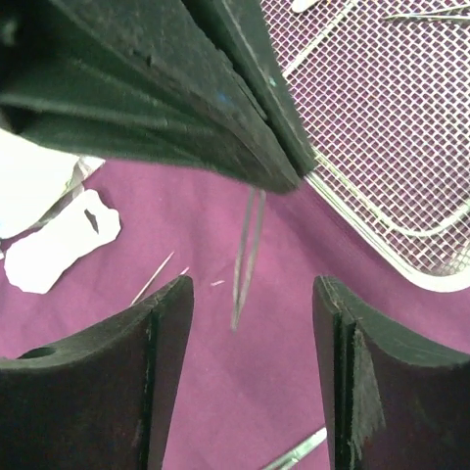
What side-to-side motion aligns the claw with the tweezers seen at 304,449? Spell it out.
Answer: right three centimetres
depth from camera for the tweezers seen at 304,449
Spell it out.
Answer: twenty-seven centimetres
